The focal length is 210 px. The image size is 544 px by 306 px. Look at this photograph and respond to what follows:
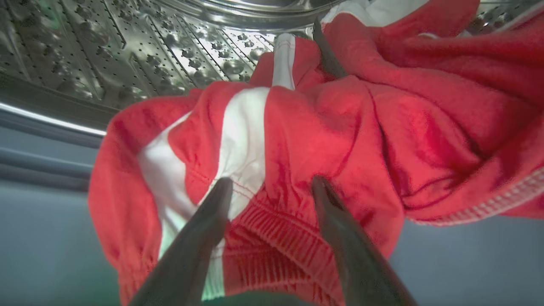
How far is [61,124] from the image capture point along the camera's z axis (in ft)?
0.390
